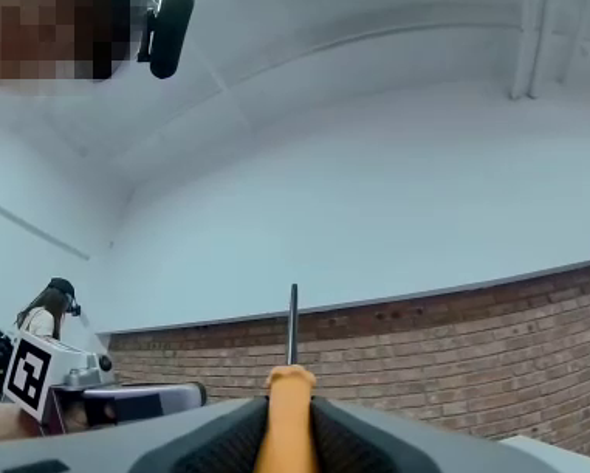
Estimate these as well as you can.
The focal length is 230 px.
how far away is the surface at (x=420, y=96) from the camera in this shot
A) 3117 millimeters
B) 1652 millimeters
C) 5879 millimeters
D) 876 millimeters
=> B
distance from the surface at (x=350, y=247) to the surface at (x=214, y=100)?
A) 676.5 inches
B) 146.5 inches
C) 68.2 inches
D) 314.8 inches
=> C
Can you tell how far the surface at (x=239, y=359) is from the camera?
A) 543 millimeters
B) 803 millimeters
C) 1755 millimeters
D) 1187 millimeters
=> D
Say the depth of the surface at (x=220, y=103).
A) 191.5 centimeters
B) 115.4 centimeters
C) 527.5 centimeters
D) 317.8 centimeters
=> A
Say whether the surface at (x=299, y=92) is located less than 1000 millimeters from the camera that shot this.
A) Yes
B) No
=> B
